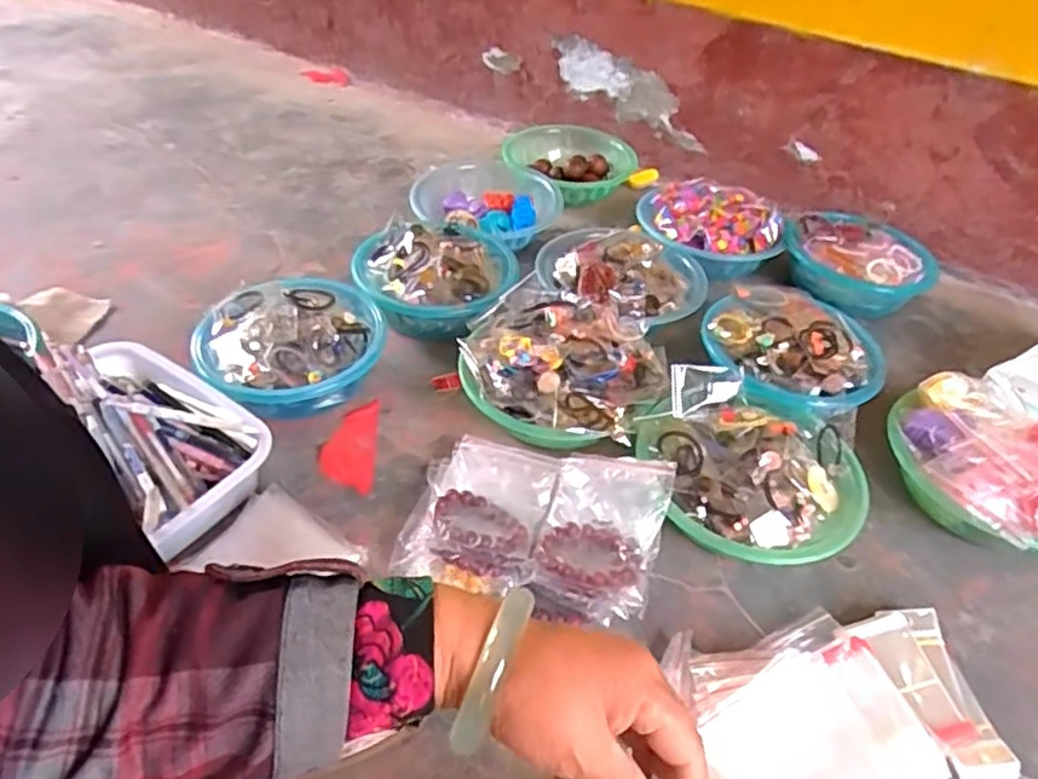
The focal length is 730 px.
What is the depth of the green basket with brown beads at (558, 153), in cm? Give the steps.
Edge pixels: (502, 159), (639, 159)
Actual span ~ 24.7 cm
Span in the image = 639 - 502 = 137 px
Depth = focal length * actual span / span in the image = 730 * 24.7 / 137 = 131.6 cm
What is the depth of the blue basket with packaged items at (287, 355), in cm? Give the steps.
Edge pixels: (189, 343), (386, 342)
Actual span ~ 24.5 cm
Span in the image = sqrt((386 - 189)**2 + (343 - 342)**2) = 197 px
Depth = focal length * actual span / span in the image = 730 * 24.5 / 197 = 90.8 cm
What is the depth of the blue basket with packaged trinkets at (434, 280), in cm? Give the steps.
Edge pixels: (350, 275), (519, 275)
Actual span ~ 23.7 cm
Span in the image = 519 - 350 = 169 px
Depth = focal length * actual span / span in the image = 730 * 23.7 / 169 = 102.4 cm
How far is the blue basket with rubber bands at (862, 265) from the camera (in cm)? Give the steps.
Edge pixels: (785, 230), (938, 281)
Actual span ~ 25.0 cm
Span in the image = sqrt((938 - 785)**2 + (281 - 230)**2) = 161 px
Depth = focal length * actual span / span in the image = 730 * 25.0 / 161 = 113.4 cm
